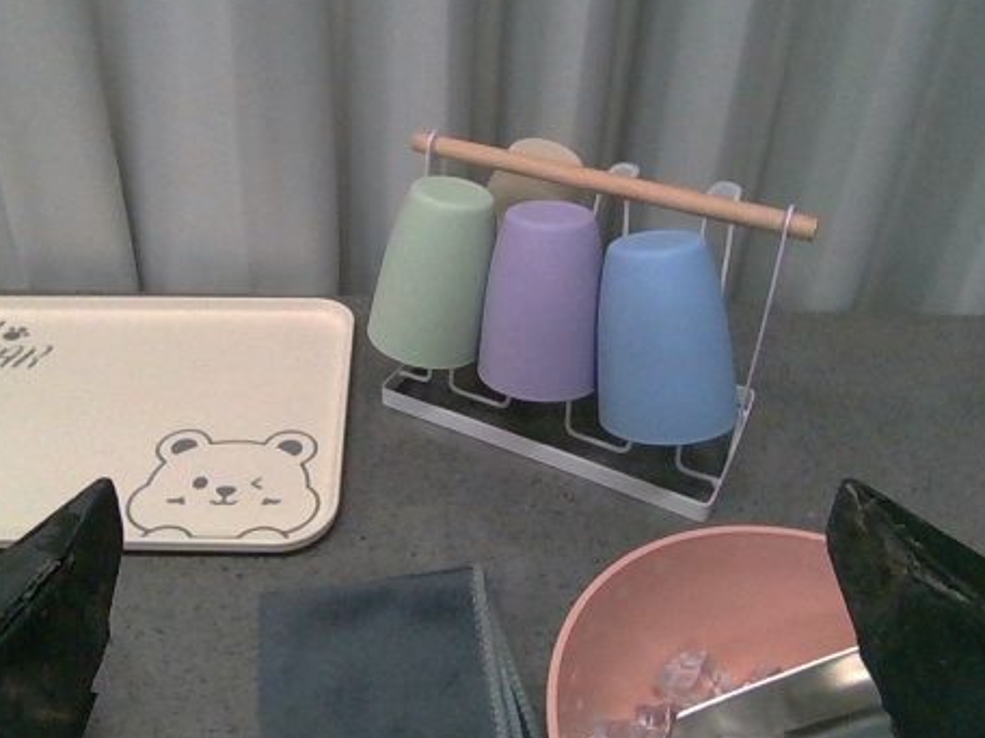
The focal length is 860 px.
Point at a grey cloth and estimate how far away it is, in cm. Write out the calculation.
Location: (398, 713)
Endpoints: (261, 718), (518, 685)
Size in pixels = √((518 - 261)² + (718 - 685)²) = 259 px
Real size ≈ 12.1 cm
Depth = focal length · real size / size in pixels = 860 · 12.1 / 259 = 40.2 cm
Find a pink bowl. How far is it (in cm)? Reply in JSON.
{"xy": [744, 594], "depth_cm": 38.0}
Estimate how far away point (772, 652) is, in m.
0.39
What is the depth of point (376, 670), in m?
0.41
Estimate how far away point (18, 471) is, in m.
0.55
